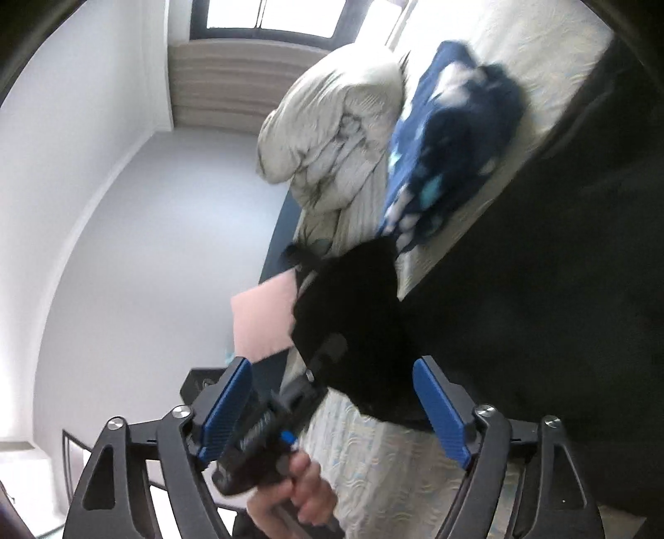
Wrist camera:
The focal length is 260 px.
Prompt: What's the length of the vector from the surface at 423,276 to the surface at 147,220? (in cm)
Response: Roughly 186.7 cm in a straight line.

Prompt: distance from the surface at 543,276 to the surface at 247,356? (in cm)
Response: I get 114.3 cm.

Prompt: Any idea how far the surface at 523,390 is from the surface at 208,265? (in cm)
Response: About 156.8 cm.

